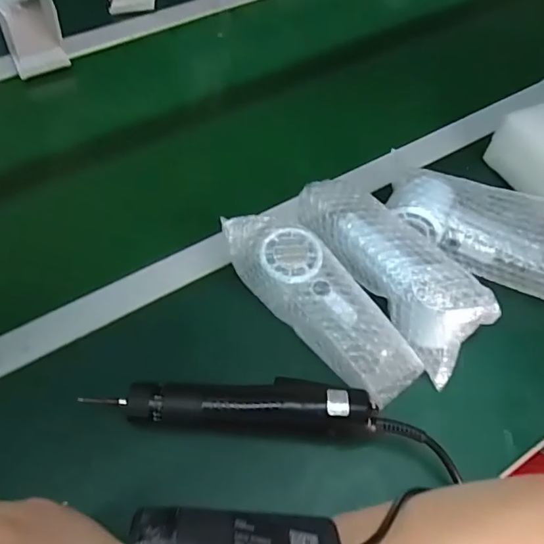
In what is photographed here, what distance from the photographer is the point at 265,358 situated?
1.412 feet

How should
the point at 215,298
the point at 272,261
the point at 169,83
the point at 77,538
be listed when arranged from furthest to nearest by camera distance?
the point at 169,83 → the point at 215,298 → the point at 272,261 → the point at 77,538

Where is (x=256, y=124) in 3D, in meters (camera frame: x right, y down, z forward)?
(-0.030, -0.287, 0.942)

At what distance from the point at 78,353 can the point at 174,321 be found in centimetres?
9.4

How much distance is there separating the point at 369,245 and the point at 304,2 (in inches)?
25.44

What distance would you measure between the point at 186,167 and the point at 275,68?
0.256 m

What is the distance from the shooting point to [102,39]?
0.748 metres

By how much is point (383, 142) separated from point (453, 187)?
1.590 feet

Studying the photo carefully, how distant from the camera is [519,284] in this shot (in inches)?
18.36

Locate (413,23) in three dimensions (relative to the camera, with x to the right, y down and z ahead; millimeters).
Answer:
(266, -467, 910)

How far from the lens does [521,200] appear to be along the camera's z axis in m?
0.484

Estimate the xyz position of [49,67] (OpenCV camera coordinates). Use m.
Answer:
(-0.324, -0.298, 0.706)

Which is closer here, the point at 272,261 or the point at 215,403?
the point at 215,403

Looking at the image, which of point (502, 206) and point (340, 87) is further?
point (340, 87)

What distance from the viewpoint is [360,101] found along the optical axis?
0.924 metres

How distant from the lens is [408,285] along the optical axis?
41.1cm

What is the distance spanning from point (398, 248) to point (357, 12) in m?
0.660

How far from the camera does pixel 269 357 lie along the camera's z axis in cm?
43.1

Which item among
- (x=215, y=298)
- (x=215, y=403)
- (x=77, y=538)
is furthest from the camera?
(x=215, y=298)

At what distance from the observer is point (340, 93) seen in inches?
36.16

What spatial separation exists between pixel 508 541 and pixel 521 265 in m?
0.320

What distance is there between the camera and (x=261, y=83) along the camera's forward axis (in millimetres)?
910

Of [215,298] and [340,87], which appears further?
[340,87]
